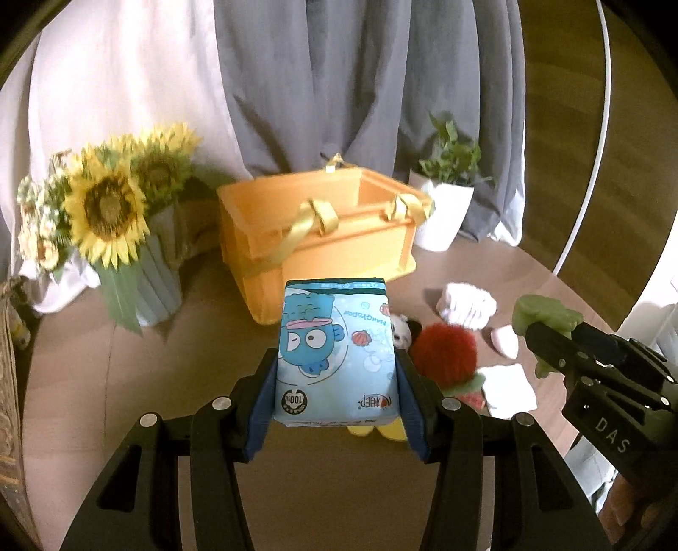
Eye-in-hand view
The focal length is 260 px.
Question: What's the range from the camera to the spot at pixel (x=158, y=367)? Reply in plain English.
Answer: 263 millimeters from the camera.

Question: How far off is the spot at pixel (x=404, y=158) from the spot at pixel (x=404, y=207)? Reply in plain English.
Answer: The distance is about 330 millimeters.

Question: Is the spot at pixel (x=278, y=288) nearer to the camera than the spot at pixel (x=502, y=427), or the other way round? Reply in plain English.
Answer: It's the spot at pixel (x=502, y=427).

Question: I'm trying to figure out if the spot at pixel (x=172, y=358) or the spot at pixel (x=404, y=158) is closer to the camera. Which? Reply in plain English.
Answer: The spot at pixel (x=172, y=358).

